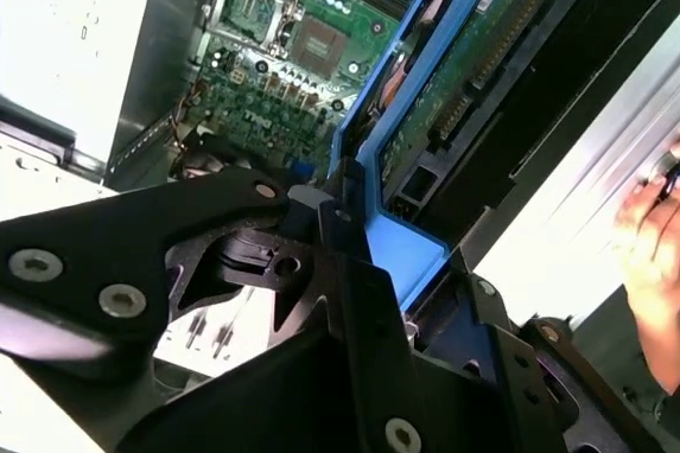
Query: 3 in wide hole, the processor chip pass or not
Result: Yep
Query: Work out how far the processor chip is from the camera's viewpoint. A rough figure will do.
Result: 16 in
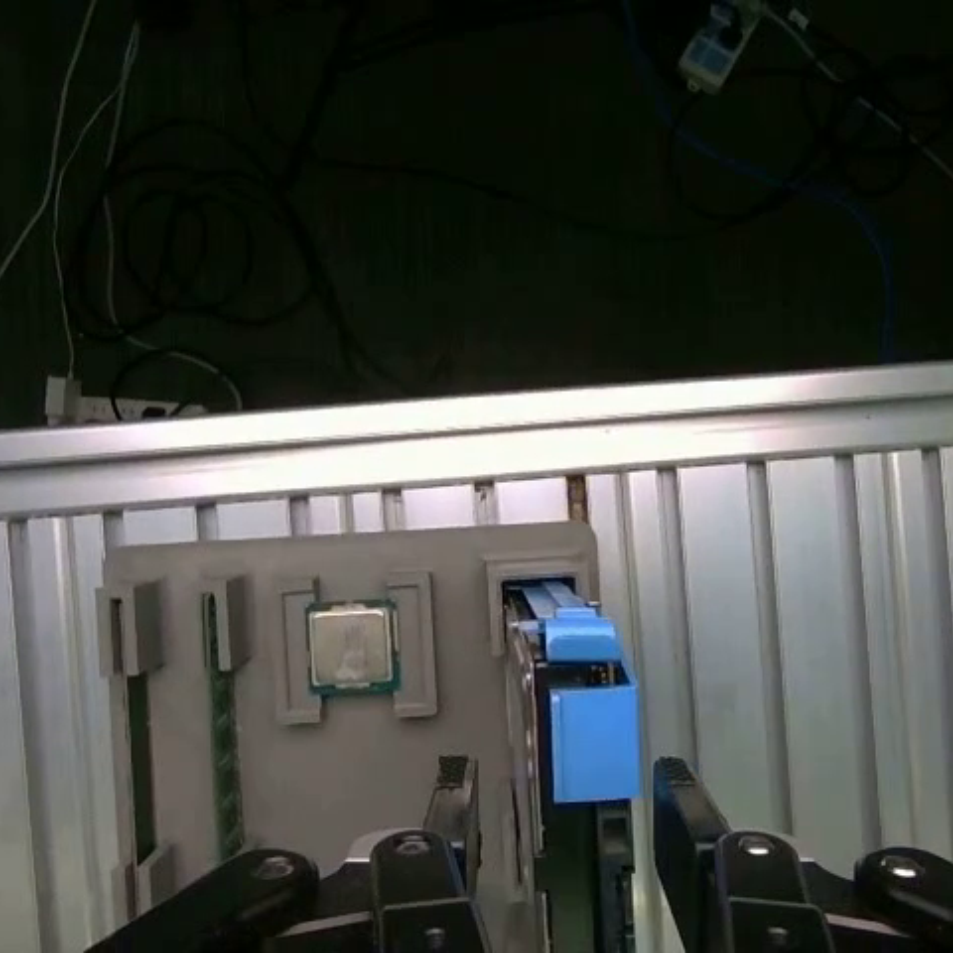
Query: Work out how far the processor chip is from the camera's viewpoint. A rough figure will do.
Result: 12 in
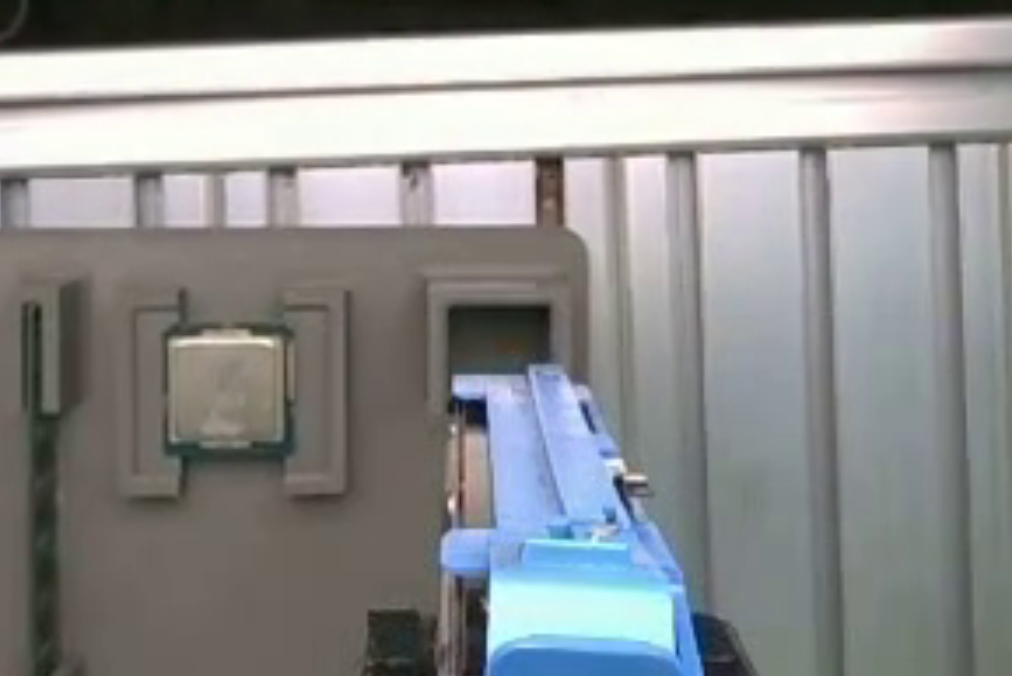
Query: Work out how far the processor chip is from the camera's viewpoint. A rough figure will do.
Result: 15 in
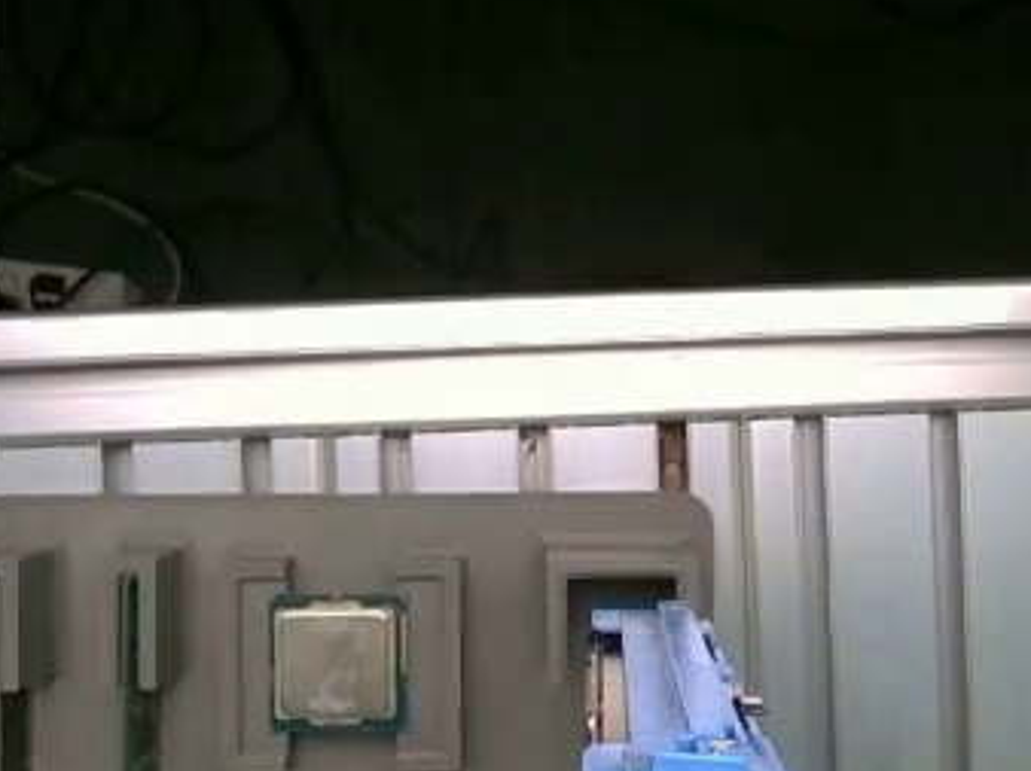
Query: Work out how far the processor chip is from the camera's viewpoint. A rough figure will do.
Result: 13 in
